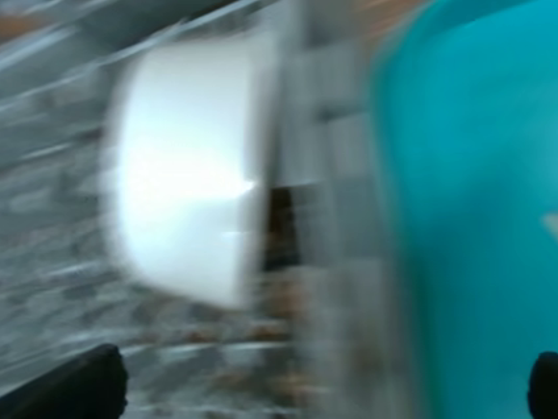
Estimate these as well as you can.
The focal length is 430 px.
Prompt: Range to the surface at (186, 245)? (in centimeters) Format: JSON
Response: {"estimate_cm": 14.1}

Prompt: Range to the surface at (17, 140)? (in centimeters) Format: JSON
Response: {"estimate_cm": 35.1}

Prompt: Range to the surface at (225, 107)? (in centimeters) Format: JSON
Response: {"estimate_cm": 13.6}

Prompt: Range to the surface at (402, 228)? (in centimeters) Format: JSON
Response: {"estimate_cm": 22.1}

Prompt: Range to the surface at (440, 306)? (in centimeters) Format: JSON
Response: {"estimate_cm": 22.0}

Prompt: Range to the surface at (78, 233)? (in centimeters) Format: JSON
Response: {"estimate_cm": 32.9}

